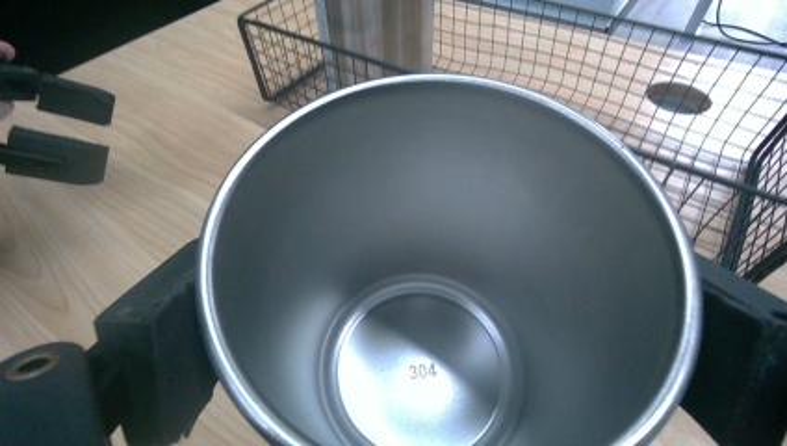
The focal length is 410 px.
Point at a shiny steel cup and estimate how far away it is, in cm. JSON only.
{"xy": [446, 279], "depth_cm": 11.3}
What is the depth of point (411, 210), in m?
0.101
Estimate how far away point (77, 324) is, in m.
0.238
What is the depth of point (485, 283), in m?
0.107
